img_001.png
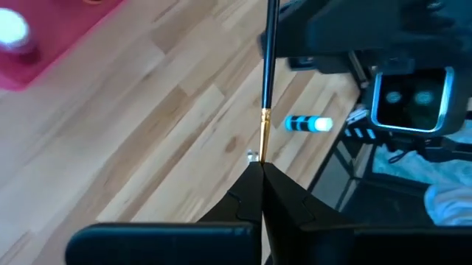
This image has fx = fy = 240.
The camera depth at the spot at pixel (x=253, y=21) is 46.5 cm.
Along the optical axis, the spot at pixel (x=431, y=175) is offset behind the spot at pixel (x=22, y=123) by 165.4 cm.
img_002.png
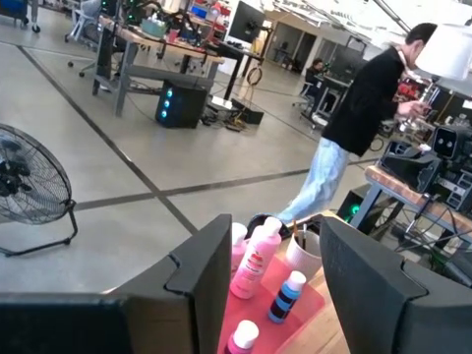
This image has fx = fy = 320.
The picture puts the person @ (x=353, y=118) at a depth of 165.7 cm.
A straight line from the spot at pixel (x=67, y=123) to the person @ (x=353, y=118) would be 250.3 cm long.
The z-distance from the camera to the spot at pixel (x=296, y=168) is 396.0 cm.
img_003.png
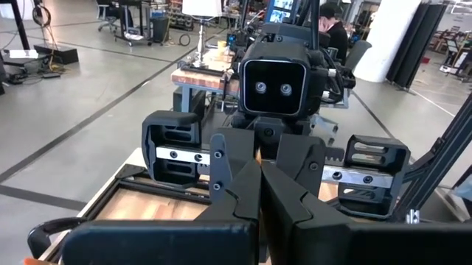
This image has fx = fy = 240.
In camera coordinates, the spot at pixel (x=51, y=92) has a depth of 293.5 cm.
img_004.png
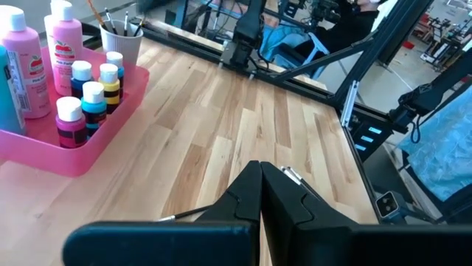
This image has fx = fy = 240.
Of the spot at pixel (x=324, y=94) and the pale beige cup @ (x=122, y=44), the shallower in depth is the pale beige cup @ (x=122, y=44).
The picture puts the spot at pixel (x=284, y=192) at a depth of 7.5 cm.
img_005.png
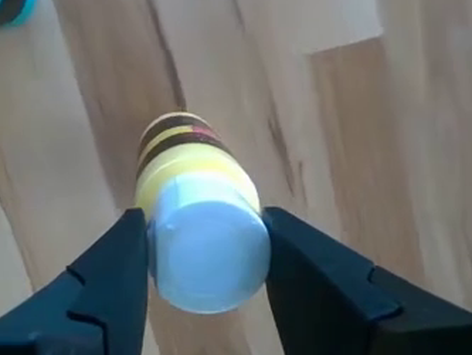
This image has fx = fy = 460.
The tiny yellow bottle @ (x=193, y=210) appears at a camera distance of 9.4 cm.
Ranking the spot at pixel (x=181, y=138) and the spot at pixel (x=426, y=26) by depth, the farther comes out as the spot at pixel (x=426, y=26).
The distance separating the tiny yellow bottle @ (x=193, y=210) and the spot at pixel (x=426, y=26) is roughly 15.4 cm.
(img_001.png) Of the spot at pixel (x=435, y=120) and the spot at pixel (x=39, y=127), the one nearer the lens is the spot at pixel (x=435, y=120).
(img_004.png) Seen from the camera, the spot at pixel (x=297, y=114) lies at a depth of 70.9 cm.
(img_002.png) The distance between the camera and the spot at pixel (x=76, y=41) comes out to 549.3 cm.
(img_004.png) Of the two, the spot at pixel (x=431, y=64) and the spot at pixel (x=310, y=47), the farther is the spot at pixel (x=431, y=64).
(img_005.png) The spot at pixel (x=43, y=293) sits 6.3 cm from the camera.
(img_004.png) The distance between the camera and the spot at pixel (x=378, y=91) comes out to 404.0 cm.
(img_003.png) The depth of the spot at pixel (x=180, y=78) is 155.0 cm.
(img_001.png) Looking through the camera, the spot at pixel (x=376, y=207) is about 207.5 cm away.
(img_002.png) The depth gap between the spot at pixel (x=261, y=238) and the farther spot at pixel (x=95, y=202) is 154.4 cm.
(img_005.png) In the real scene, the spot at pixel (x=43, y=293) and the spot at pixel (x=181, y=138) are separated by 8.0 cm, point to point.
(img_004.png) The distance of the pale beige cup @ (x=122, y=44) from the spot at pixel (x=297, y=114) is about 48.7 cm.
